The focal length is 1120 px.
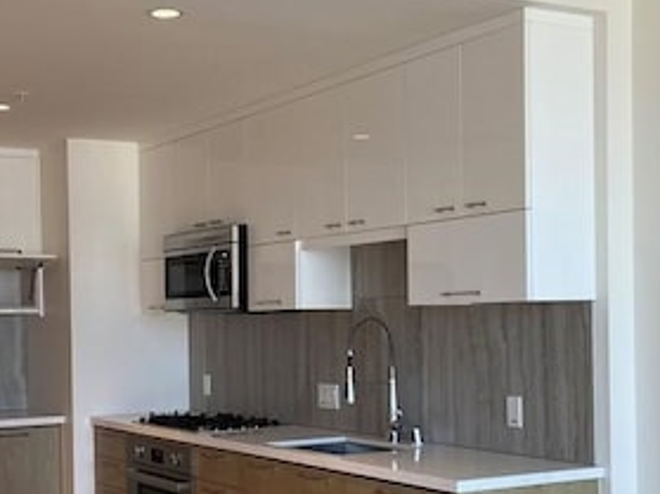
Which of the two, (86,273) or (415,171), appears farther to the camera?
(86,273)

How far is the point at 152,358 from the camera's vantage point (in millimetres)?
6066

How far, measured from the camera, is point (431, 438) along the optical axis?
4.43m

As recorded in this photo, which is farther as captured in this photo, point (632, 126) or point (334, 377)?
point (334, 377)

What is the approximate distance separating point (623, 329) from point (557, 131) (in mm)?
682

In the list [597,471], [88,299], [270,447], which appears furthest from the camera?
[88,299]

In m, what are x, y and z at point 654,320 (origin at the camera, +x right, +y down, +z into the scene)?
(1.04, 0.24, 3.69)

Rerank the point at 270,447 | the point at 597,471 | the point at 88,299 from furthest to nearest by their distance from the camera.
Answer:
1. the point at 88,299
2. the point at 270,447
3. the point at 597,471

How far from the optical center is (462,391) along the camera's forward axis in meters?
4.29

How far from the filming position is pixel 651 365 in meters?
3.69

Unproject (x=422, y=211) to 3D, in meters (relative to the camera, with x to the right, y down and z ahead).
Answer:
(0.32, -0.12, 4.01)

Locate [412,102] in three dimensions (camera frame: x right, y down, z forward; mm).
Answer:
(288, -506, 4071)

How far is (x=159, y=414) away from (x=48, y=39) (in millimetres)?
2587

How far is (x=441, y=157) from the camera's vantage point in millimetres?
3942

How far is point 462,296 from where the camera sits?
12.5 ft

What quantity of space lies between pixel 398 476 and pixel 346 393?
1.33 metres

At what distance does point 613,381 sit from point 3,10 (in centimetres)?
227

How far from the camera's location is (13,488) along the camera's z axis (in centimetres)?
570

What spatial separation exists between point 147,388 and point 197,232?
1127 millimetres

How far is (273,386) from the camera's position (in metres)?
5.47

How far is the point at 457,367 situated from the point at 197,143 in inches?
75.9

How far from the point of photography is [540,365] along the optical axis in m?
3.95
